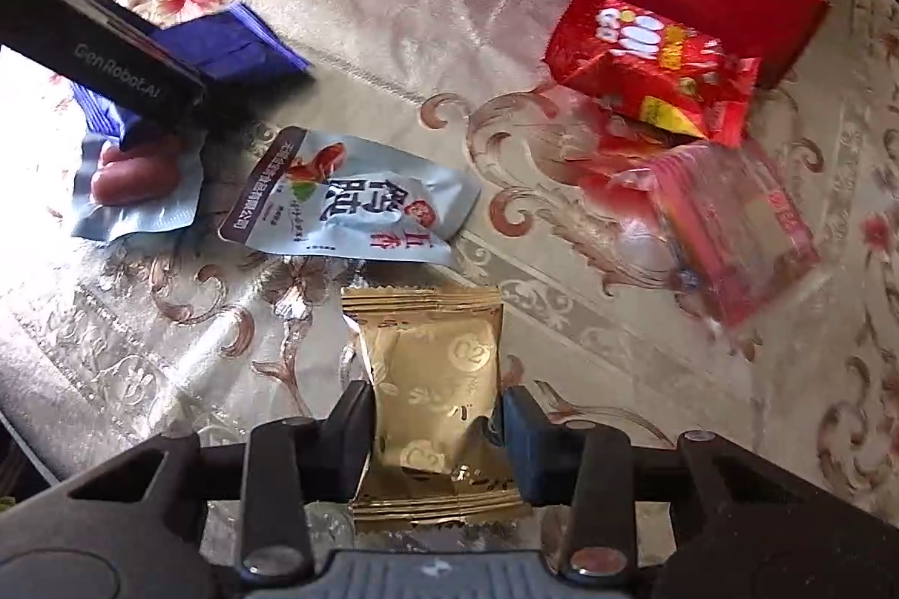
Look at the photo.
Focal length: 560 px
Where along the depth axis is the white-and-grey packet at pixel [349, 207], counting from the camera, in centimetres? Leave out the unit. 20.3
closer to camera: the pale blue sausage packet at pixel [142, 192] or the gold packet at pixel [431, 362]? gold packet
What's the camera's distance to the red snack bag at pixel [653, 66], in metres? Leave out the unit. 0.209
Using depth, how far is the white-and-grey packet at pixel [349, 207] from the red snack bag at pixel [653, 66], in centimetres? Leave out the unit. 13.8
